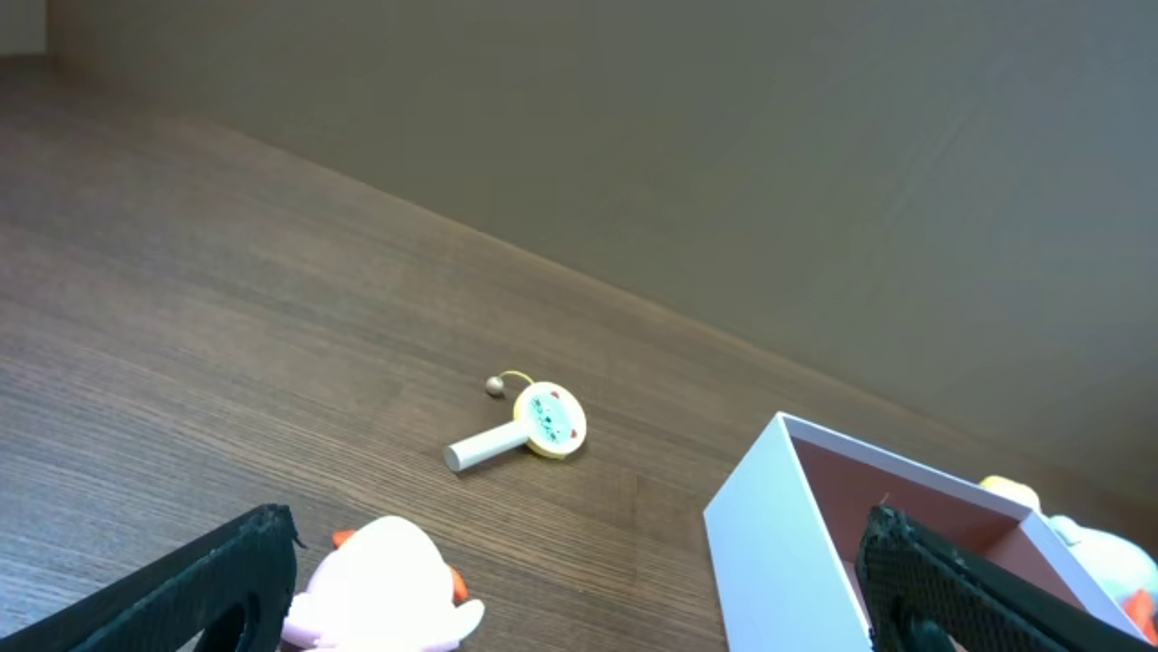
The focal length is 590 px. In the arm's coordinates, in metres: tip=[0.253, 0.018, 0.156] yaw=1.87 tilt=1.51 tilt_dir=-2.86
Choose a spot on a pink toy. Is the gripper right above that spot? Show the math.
Pink toy: at (375, 604)
Where the gripper would land: below the image
Error right in the image ≈ -0.023 m
Error up in the image ≈ 0.065 m
Image right, in the arm's axes = (cos(yaw), sin(yaw)) = (cos(1.87), sin(1.87)) = (-0.295, 0.956)
Image up, in the arm's axes = (-sin(yaw), cos(yaw)) = (-0.956, -0.295)
Move = error right · image right + error up · image up = -0.023 · (-0.295, 0.956) + 0.065 · (-0.956, -0.295) = (-0.055, -0.041) m
Goal = tip + move = (0.253, 0.018) + (-0.055, -0.041) = (0.198, -0.023) m
Length of the move = √((-0.055)² + (-0.041)²) = 0.069 m
Lined up (within 0.02 m)? 0.069 ≥ 0.02, so no
